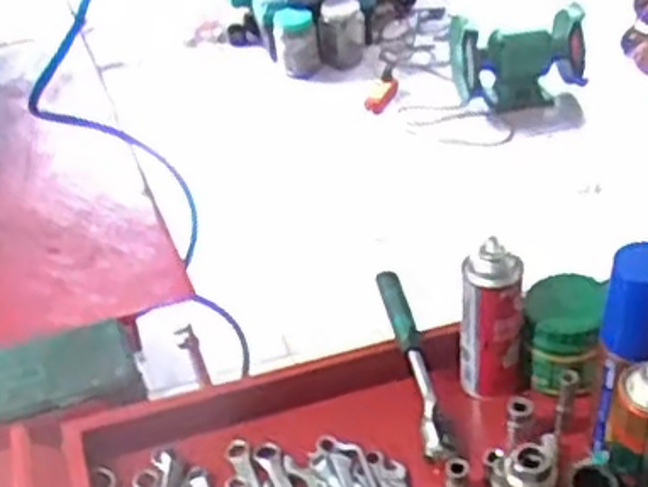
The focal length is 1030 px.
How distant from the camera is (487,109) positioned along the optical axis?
2.69 meters

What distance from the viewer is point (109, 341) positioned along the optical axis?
46.96 inches

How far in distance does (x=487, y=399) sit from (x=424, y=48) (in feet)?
6.47

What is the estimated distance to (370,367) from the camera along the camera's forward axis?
43.04 inches

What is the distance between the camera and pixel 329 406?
106.4cm

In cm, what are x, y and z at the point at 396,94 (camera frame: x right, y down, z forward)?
(18.6, -37.3, 265.5)

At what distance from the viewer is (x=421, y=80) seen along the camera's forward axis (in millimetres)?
2683

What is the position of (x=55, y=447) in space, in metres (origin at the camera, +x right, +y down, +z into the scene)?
(-0.270, 0.207, 1.049)

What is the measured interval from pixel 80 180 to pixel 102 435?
0.61 metres

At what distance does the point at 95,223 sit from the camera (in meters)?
1.41

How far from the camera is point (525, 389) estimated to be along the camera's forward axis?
108.0cm

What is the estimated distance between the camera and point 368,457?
1020 millimetres

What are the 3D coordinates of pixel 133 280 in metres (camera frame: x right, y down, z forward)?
(-0.238, 0.049, 1.323)

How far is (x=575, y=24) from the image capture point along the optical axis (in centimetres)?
258.1

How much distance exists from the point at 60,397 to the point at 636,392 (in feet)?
2.08
